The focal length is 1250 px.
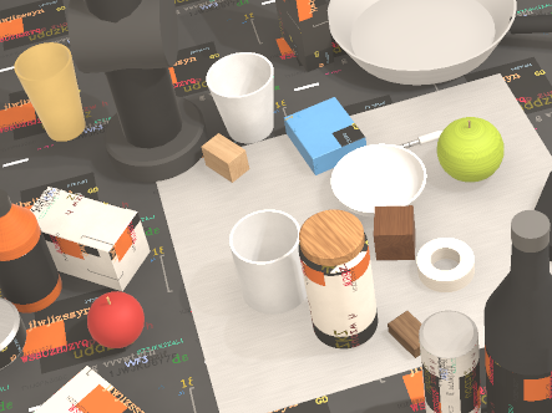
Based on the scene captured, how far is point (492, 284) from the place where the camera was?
4.346ft

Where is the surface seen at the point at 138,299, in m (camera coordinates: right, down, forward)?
(-0.151, 0.102, 1.378)

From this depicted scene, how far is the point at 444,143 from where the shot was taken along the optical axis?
4.579 ft

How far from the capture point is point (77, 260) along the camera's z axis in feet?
4.537

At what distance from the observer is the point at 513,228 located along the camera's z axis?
38.59 inches

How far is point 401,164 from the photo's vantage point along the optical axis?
144.4 cm

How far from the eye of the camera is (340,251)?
118.8 centimetres

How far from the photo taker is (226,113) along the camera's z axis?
4.871ft

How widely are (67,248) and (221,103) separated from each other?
255 millimetres

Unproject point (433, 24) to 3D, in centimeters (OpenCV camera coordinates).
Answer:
(20.5, -23.8, 162.0)

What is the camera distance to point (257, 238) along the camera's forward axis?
1.352m

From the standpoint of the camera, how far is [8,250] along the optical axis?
131.0 centimetres

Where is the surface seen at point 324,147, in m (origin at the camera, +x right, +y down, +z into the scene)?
(0.057, -0.069, 1.457)
